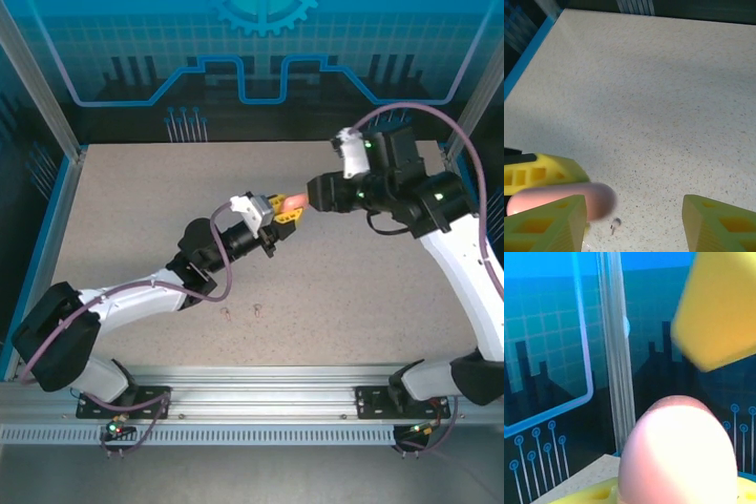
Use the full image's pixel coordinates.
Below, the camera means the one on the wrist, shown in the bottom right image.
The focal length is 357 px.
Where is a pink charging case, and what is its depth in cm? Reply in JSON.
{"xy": [676, 487], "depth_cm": 5.4}
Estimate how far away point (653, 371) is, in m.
0.785
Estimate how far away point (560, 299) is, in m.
0.681
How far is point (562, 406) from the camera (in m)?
0.704
